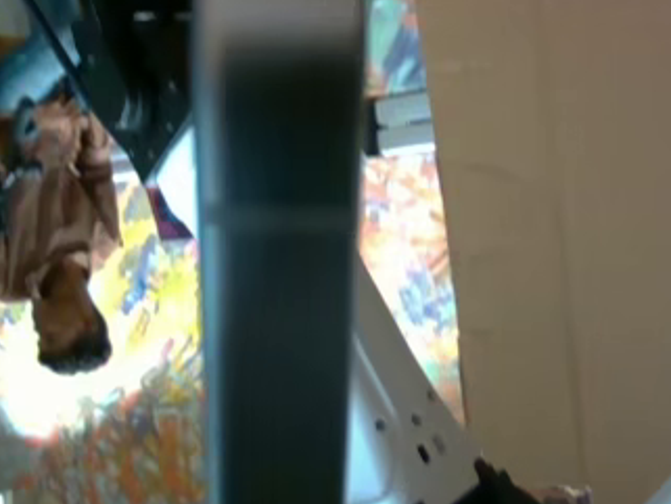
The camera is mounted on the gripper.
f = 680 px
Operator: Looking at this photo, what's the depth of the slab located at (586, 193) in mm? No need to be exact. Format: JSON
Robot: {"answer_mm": 775}
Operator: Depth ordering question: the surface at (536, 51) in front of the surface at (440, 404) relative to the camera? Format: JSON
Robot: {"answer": false}
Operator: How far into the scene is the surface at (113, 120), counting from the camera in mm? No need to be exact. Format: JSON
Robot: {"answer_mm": 301}
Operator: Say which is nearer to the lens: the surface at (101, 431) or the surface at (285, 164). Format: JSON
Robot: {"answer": "surface at (285, 164)"}
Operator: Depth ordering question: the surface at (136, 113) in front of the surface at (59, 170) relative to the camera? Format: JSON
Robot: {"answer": true}
